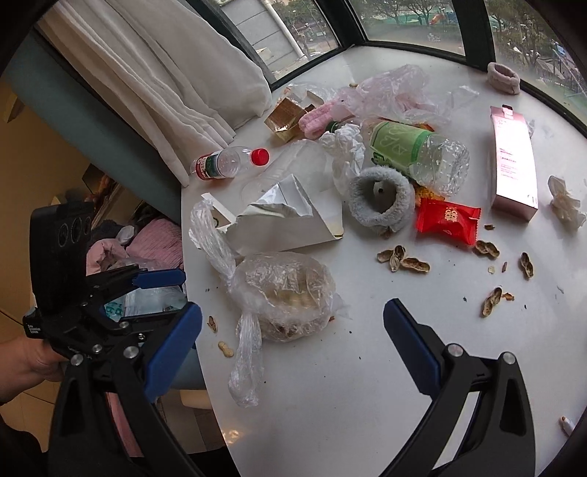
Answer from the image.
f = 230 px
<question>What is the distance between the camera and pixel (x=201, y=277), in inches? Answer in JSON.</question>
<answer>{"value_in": 14.0}</answer>
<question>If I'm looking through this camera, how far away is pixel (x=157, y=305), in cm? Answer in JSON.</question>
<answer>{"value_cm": 30.5}</answer>
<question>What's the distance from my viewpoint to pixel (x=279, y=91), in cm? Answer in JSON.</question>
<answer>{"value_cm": 59.6}</answer>
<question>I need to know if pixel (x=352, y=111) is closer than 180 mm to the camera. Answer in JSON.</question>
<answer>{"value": false}</answer>
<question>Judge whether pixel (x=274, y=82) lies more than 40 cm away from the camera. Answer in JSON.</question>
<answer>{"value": true}</answer>
